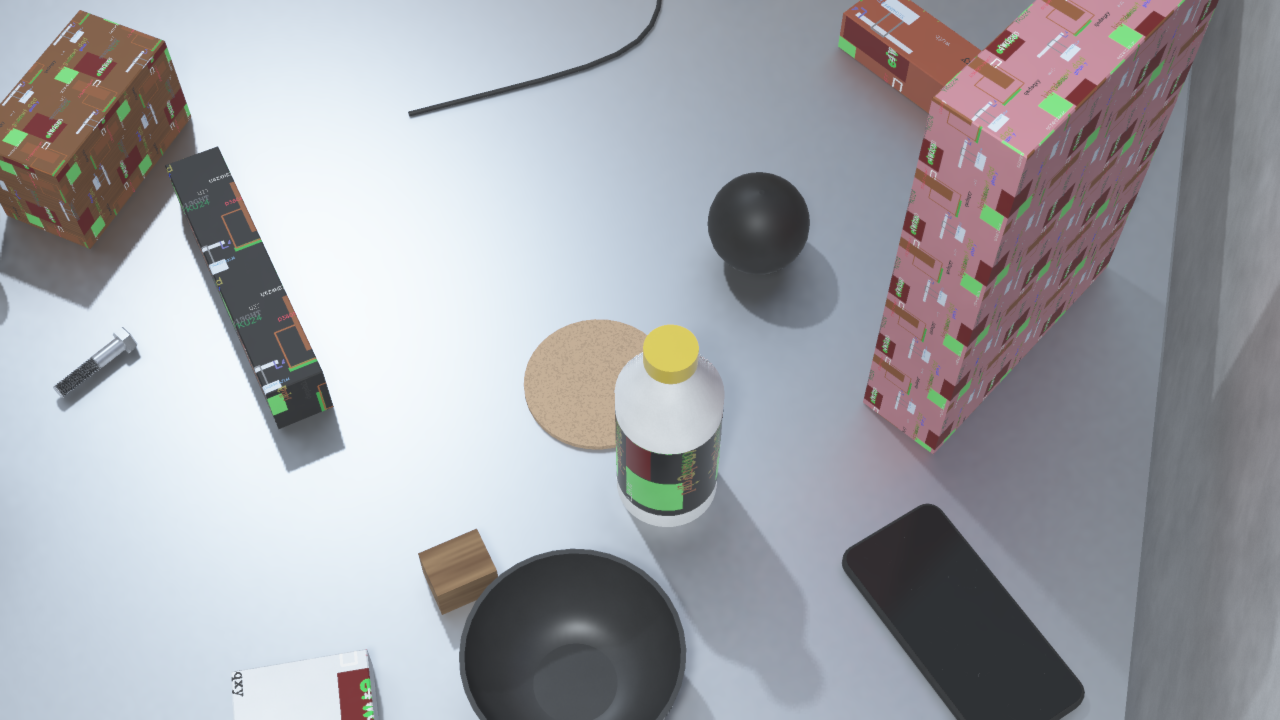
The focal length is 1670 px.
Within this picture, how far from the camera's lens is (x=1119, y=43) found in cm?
82.6

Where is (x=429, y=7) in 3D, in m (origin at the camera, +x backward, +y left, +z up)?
(-1.236, 0.156, 0.261)

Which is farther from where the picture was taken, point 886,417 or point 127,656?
point 886,417

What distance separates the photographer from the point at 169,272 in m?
1.111

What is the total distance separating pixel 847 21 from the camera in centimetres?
118.8

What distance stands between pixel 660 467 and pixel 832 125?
34.5 cm

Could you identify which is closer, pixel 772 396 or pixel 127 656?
pixel 127 656

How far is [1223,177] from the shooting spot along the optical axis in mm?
1254

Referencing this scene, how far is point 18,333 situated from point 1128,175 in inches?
27.80

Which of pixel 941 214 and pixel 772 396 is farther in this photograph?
pixel 772 396

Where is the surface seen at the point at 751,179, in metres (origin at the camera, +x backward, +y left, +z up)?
(-1.072, -0.072, 0.116)

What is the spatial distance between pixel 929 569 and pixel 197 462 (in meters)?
0.452

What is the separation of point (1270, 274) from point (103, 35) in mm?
772

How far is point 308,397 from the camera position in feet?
3.395

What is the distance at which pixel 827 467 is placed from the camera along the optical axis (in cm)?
103.5

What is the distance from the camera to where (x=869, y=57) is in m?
1.195

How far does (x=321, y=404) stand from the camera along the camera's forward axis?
3.437ft

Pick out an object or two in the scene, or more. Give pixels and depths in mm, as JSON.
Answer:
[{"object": "coaster", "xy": [580, 380], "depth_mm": 1063}, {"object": "block", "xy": [458, 570], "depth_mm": 968}]
